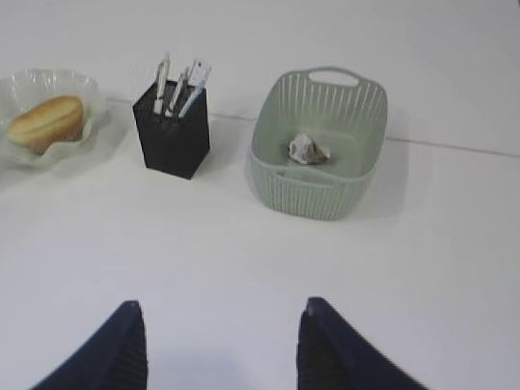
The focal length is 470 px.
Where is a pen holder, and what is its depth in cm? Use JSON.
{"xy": [175, 142], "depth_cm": 61.4}
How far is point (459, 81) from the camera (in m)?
0.776
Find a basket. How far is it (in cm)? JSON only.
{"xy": [343, 118], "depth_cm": 69.3}
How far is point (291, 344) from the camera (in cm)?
49.6
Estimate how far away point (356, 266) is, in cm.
55.5
